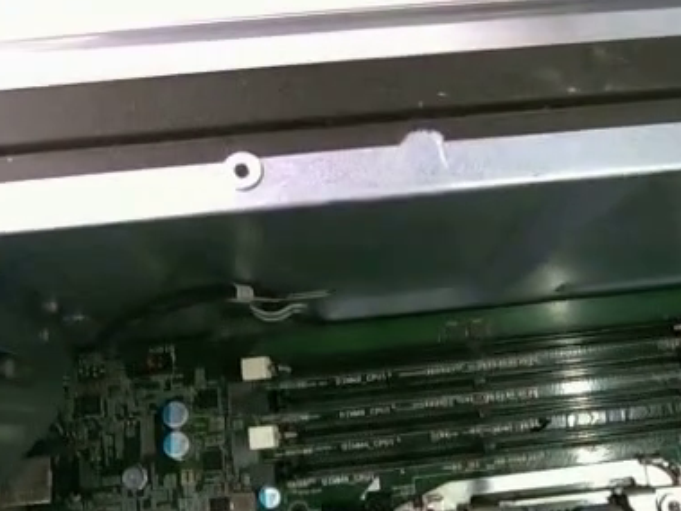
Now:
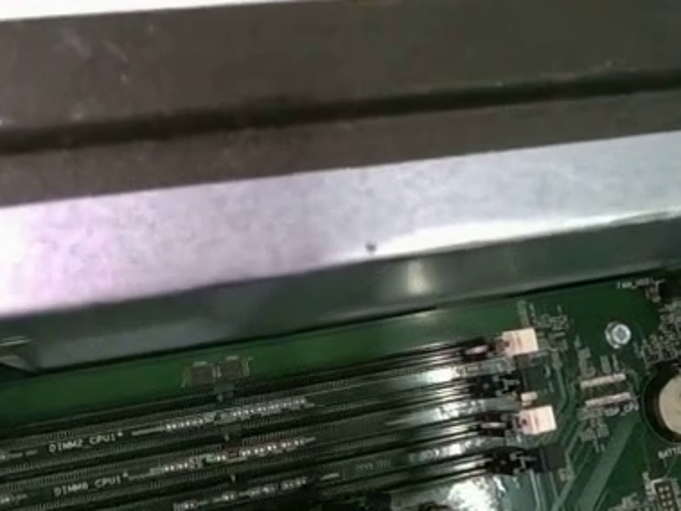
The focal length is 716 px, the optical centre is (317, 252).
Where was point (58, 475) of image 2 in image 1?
[343, 402]
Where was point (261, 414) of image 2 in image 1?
[501, 367]
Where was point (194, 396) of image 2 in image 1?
[450, 348]
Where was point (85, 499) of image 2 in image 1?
[364, 421]
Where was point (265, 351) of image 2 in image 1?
[504, 317]
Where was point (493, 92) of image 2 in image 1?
out of view
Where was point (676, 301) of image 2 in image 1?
out of view
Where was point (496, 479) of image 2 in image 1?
out of view
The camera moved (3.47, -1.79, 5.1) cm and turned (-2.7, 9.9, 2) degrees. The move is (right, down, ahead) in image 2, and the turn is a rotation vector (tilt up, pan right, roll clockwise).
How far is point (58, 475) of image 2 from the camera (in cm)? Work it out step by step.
In image 1: (343, 402)
Lens distortion: small
Corrected for the turn = (343, 402) rotated by (2.7, -9.9, -2) degrees = (224, 369)
Disparity in x = 224 - 58 = 166 px
Pixels from centre = 224 - 317 = -93 px
Depth = (focal length · move right - pixels from centre · move ahead) / disparity = (716 · 3.47 - (-93) · 5.1) / 166 = (2484.52 - (-474.3)) / 166 = 2958.82 / 166 = 17.8 cm
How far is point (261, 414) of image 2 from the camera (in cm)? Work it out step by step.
In image 1: (501, 367)
Lens distortion: small
Corrected for the turn = (501, 367) rotated by (2.7, -9.9, -2) degrees = (376, 326)
Disparity in x = 376 - 261 = 115 px
Pixels from centre = 376 - 317 = 59 px
Depth = (focal length · move right - pixels from centre · move ahead) / disparity = (716 · 3.47 - 59 · 5.1) / 115 = (2484.52 - 300.9) / 115 = 2183.62 / 115 = 19.0 cm
